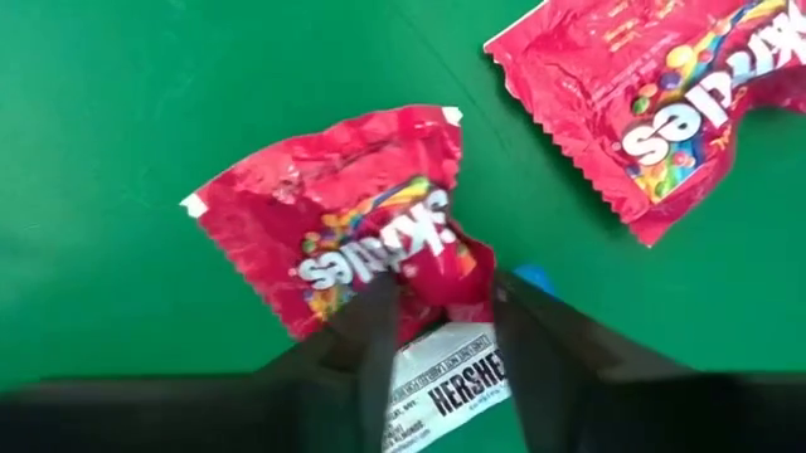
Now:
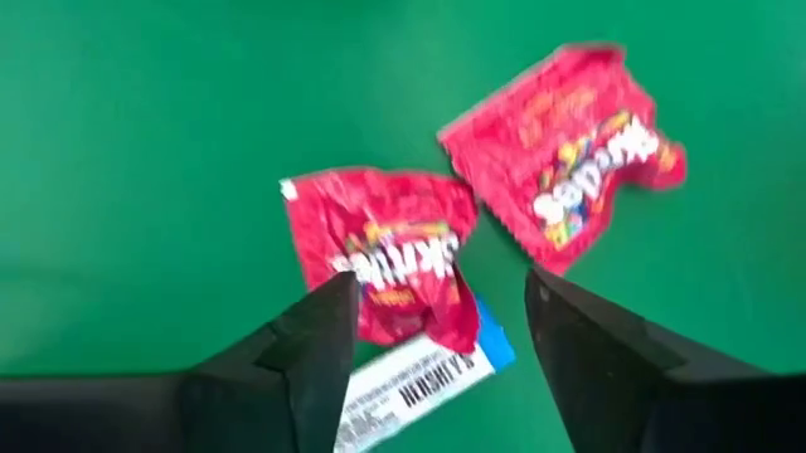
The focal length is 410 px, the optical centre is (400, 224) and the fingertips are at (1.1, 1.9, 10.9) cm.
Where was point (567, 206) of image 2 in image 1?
[674, 140]
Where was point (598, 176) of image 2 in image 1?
[728, 92]
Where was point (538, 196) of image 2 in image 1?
[630, 127]
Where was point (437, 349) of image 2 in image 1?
[477, 337]
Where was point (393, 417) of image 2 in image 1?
[422, 428]
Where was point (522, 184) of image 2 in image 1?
[606, 110]
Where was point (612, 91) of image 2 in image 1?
out of view
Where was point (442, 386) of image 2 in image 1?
[487, 387]
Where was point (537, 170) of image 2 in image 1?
[631, 88]
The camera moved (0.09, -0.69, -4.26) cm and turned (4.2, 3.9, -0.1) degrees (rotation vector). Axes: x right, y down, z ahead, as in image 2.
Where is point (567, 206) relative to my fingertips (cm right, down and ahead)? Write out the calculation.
Same point in image 1: (674, 140)
Lens distortion: small
Corrected for the turn = (674, 140) rotated by (-4.2, -3.9, 0.1) degrees = (633, 174)
Disparity in x = 633 - 567 = 66 px
Pixels from centre = 633 - 400 = 233 px
Depth = (focal length * move right - pixels from centre * move ahead) / disparity = (410 * 0.09 - 233 * (-4.26)) / 66 = (36.9 - (-992.58)) / 66 = 1029.48 / 66 = 15.6 cm
Right of the camera = (x - centre x) * depth / focal length = (567 - 400) * 15.6 / 410 = 6.4 cm
Down from the camera = (y - centre y) * depth / focal length = (206 - 224) * 15.6 / 410 = -0.7 cm
From the fingertips = (right, down, depth) - fingertips = (6.4, -0.7, 15.6) - (1.1, 1.9, 10.9) = (5.3, -2.6, 4.7) cm
Would the fingertips close on that exact spot? no
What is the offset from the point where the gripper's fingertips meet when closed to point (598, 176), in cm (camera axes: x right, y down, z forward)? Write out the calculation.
Same point in image 1: (728, 92)
Lens distortion: small
Corrected for the turn = (728, 92) rotated by (-4.2, -3.9, 0.1) degrees = (679, 131)
Disparity in x = 679 - 598 = 81 px
Pixels from centre = 679 - 400 = 279 px
Depth = (focal length * move right - pixels from centre * move ahead) / disparity = (410 * 0.09 - 279 * (-4.26)) / 81 = (36.9 - (-1188.54)) / 81 = 1225.44 / 81 = 15.1 cm
Right of the camera = (x - centre x) * depth / focal length = (598 - 400) * 15.1 / 410 = 7.3 cm
Down from the camera = (y - centre y) * depth / focal length = (176 - 224) * 15.1 / 410 = -1.8 cm
From the fingertips = (right, down, depth) - fingertips = (7.3, -1.8, 15.1) - (1.1, 1.9, 10.9) = (6.2, -3.7, 4.2) cm
Would the fingertips close on that exact spot? no
